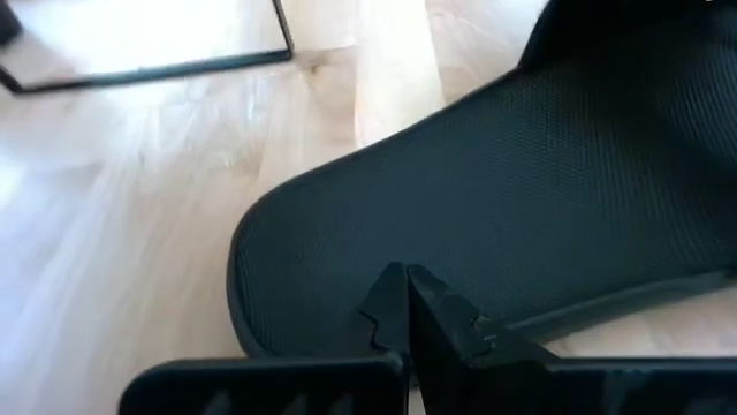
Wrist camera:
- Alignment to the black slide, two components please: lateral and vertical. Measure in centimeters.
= 5.4 to the right, 1.7 up
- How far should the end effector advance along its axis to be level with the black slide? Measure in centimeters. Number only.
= 2.8
